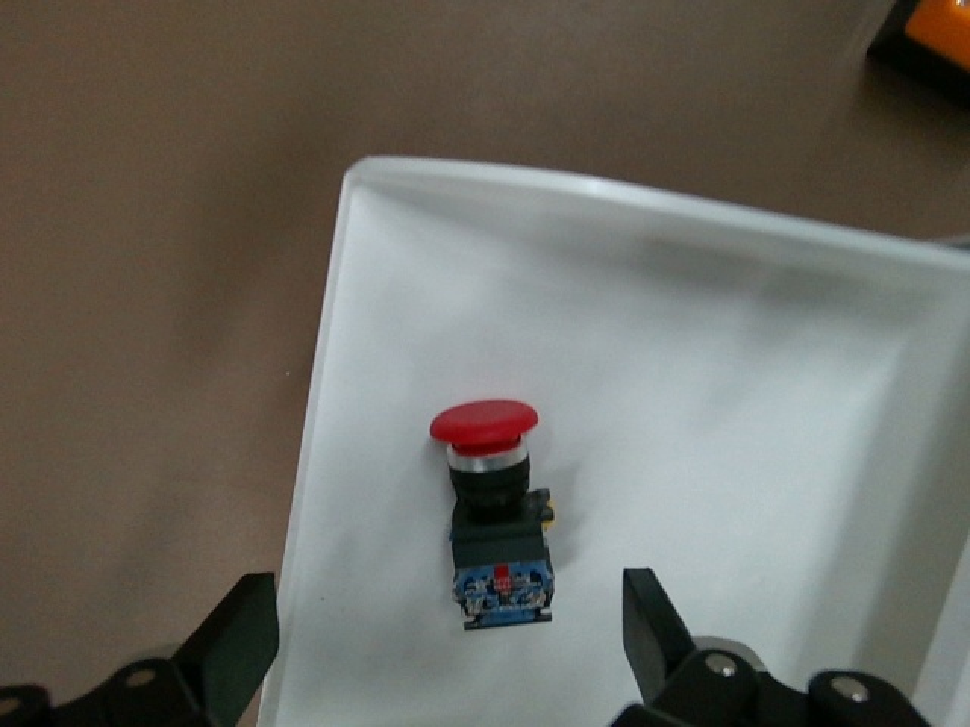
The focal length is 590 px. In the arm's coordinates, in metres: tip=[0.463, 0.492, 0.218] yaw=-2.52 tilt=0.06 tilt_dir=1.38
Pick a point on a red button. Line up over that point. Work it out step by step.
Red button: at (479, 427)
Spot straight below the gripper: (473, 458)
Error right in the image ≈ 0.002 m
Error up in the image ≈ 0.015 m
Image right, in the arm's axes = (cos(yaw), sin(yaw)) = (cos(-2.52), sin(-2.52)) = (-0.813, -0.582)
Image up, in the arm's axes = (-sin(yaw), cos(yaw)) = (0.582, -0.813)
Move = error right × image right + error up × image up = 0.002 × (-0.813, -0.582) + 0.015 × (0.582, -0.813) = (0.007, -0.013) m
New position = tip + move = (0.463, 0.492) + (0.007, -0.013) = (0.470, 0.479) m
Length of the move = √(0.007² + (-0.013)²) = 0.015 m
Lined up already (within 0.02 m)? 0.015 < 0.02, so yes
